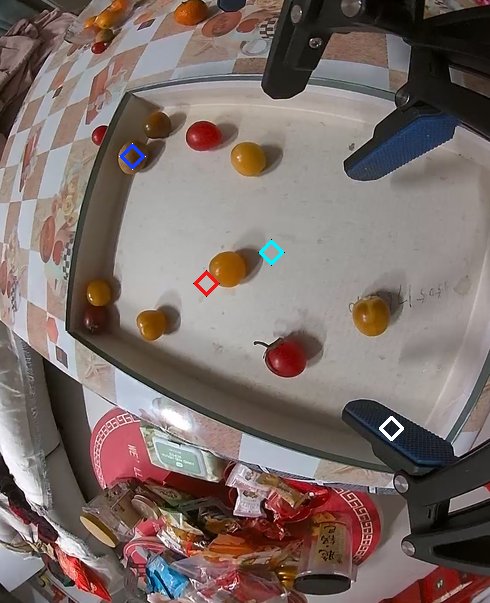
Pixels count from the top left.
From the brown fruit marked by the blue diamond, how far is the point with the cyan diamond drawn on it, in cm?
~12.8 cm
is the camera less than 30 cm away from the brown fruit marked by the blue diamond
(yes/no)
yes
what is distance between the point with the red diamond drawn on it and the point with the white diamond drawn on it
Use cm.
About 13.7 cm, straight-line.
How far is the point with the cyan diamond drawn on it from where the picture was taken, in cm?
Its depth is about 15.7 cm.
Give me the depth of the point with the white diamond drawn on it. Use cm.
Roughly 7.5 cm from the viewpoint.
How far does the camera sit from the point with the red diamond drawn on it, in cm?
Around 17.4 cm.
